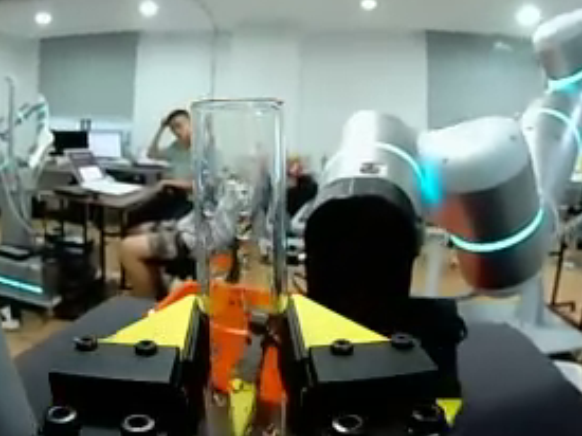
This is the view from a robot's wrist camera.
The depth of pixel (3, 166) is 2.37 m.
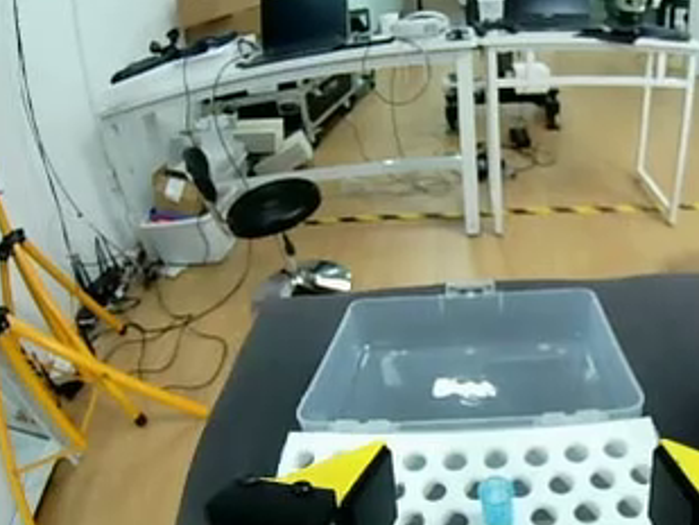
The depth of pixel (154, 485) is 1.18 m.
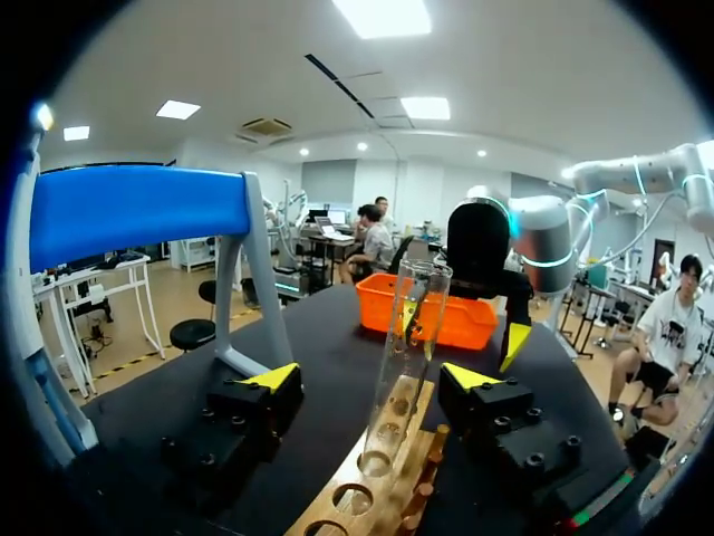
The depth of pixel (215, 170) is 3.61 m.
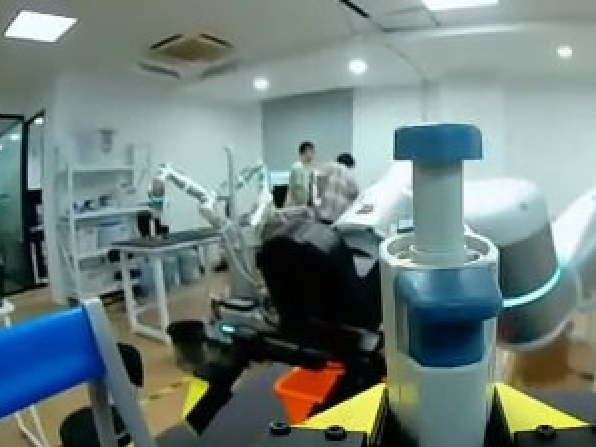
The depth of pixel (351, 30) is 3.83 m.
